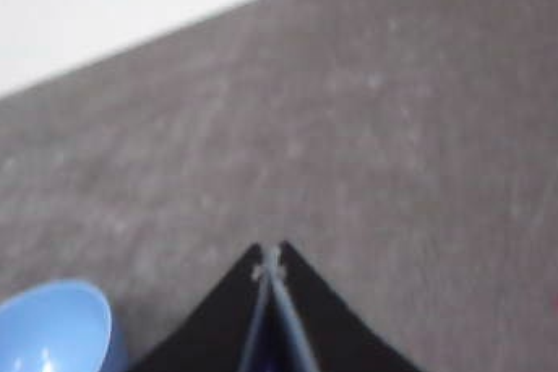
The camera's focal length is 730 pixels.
Q1. In the gripper's camera frame: up or down to point at the blue bowl at pixel 17,351?
A1. To point right at the blue bowl at pixel 17,351, the image-frame shift for the gripper is down.

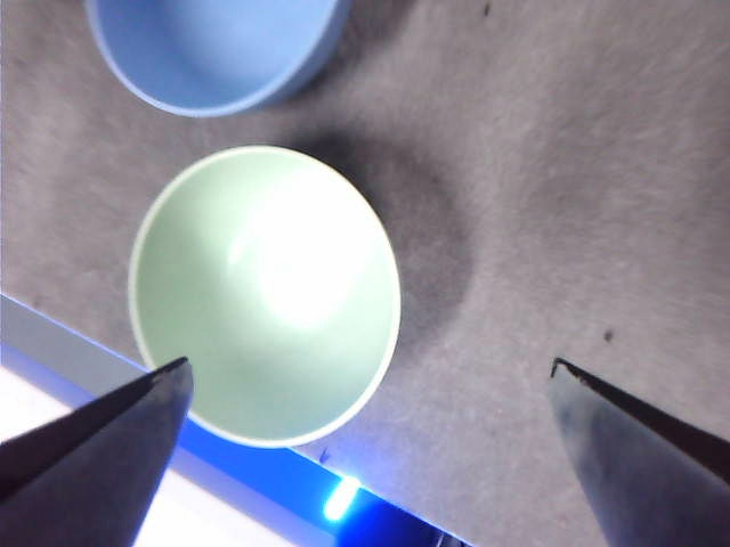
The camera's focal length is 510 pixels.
Q2. In the gripper's camera frame: up or down to point at the blue bowl at pixel 211,51?
A2. To point right at the blue bowl at pixel 211,51, the image-frame shift for the gripper is up.

